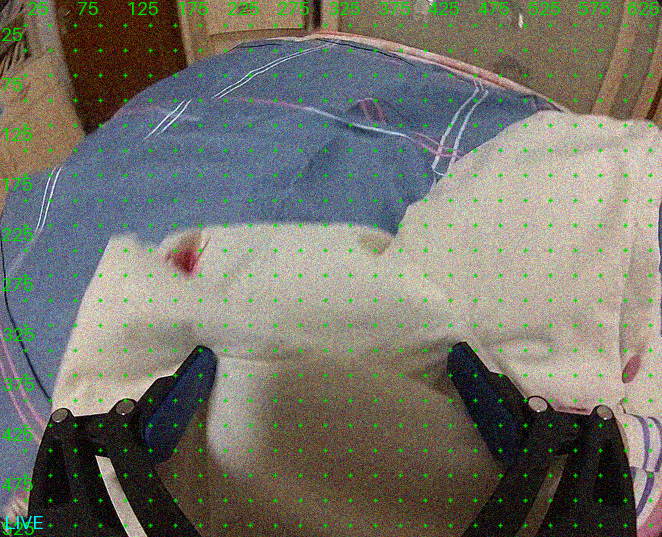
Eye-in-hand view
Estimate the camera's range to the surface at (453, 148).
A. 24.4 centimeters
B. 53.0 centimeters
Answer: A
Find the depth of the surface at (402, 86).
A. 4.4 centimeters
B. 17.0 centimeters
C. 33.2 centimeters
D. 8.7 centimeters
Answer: C
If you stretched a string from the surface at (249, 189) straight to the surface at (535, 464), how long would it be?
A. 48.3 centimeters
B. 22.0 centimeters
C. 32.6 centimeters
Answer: B
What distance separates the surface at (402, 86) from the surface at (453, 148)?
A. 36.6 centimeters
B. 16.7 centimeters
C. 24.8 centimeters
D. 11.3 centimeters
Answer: B
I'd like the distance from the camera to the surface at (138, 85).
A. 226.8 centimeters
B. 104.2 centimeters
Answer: B
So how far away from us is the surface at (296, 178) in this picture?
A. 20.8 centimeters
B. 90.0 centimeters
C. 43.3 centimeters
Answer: A
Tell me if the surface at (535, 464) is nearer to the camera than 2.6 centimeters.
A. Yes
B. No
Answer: B
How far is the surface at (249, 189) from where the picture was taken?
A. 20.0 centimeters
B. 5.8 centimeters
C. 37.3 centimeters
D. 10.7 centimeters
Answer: A
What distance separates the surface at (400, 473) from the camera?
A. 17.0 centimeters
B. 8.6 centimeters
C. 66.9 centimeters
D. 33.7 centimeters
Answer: B
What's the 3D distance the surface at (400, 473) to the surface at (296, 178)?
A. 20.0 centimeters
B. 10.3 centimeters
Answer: A
